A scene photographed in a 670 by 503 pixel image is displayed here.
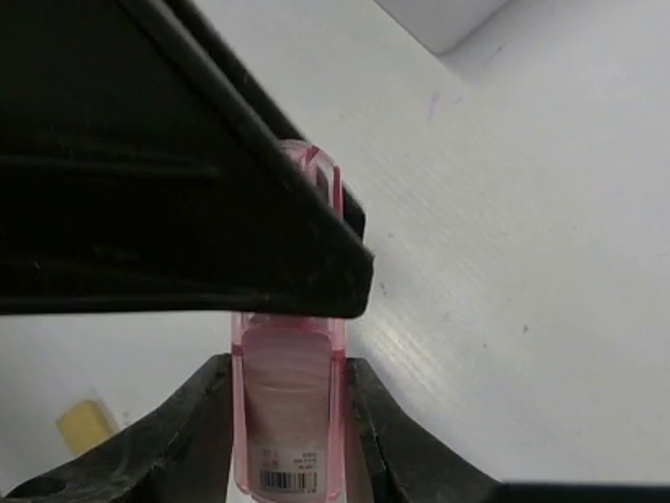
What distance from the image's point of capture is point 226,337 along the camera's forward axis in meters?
0.355

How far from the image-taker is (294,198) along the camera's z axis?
0.111 meters

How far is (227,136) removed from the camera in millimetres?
105

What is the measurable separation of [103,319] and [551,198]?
26.1 centimetres

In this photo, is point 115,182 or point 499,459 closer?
point 115,182

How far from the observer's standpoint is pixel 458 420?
32.7 cm

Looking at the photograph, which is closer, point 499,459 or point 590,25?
point 499,459

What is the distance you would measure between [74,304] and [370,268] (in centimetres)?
5.2

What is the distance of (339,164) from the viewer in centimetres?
37.6

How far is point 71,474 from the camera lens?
78 millimetres

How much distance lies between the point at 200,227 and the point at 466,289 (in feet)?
0.839

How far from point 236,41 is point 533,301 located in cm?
23.8

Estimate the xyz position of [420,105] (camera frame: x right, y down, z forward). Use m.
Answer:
(0.049, -0.084, 0.379)

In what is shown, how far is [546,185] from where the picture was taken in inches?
14.04

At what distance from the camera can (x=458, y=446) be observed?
32.4 centimetres

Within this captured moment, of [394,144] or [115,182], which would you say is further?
[394,144]

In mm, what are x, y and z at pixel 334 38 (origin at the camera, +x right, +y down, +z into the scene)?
(-1, -129, 399)

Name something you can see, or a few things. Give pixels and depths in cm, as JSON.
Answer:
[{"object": "barcode label", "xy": [296, 412], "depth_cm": 14.1}]
